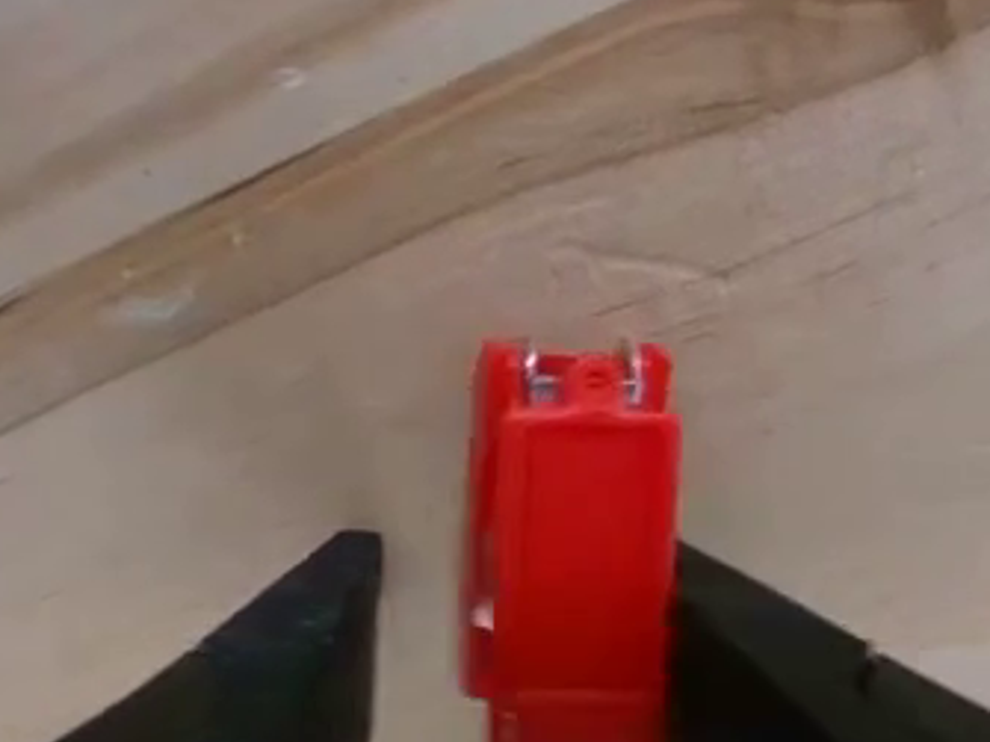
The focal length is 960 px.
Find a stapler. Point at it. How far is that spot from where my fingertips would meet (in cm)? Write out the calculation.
Where the fingertips would meet: pixel (494, 578), depth ≈ 11.0 cm
Stapler: pixel (571, 557), depth ≈ 8.1 cm
Forward = object depth - fingertip depth = 8.1 - 11.0 = -2.9 cm
Right of the fingertips ≈ 0.4 cm
Down from the fingertips ≈ -0.7 cm
Straight-line distance = sqrt(forward^2 + right^2 + down^2) = sqrt((-2.9)^2 + 0.4^2 + (-0.7)^2) = 3.0 cm
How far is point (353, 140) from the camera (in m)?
0.083
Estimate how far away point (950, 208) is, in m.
0.089
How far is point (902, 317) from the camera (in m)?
0.094
